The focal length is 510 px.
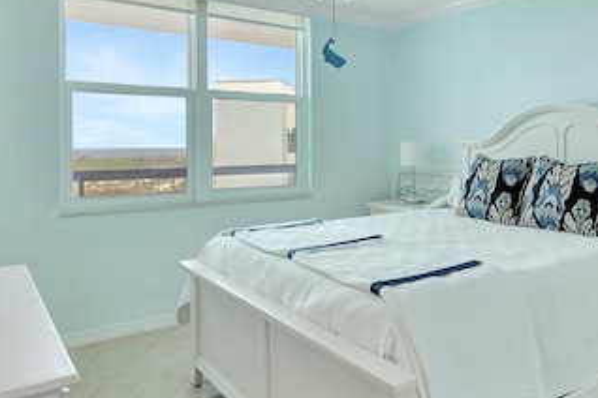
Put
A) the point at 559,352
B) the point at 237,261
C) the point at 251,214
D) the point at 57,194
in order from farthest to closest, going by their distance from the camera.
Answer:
the point at 251,214 → the point at 57,194 → the point at 237,261 → the point at 559,352

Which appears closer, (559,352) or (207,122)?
(559,352)

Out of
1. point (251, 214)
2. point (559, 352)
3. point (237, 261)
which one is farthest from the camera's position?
point (251, 214)

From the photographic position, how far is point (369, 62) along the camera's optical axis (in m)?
4.63

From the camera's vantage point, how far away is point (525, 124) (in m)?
3.42

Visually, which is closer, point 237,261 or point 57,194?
point 237,261

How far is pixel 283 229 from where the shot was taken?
113 inches

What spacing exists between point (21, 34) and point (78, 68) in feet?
1.21

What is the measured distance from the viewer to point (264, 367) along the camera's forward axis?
2.18m

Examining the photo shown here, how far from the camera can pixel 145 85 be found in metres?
3.71

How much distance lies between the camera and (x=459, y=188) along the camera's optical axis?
11.6 feet

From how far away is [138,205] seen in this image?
12.2ft

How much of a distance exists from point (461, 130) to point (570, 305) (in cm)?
241

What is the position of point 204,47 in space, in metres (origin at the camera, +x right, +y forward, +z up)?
(-0.69, 3.85, 1.14)

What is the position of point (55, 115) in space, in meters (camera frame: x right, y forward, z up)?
(-1.51, 3.39, 0.55)

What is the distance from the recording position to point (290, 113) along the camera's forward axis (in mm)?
4387

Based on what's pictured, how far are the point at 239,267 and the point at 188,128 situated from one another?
68.3 inches

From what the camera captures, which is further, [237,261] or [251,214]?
[251,214]

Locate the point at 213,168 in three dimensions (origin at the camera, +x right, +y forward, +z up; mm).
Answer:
(-632, 4011, 254)

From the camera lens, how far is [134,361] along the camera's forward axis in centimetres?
327

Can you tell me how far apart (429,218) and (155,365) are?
6.05ft

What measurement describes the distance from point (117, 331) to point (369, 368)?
101 inches

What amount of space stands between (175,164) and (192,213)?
1.24ft
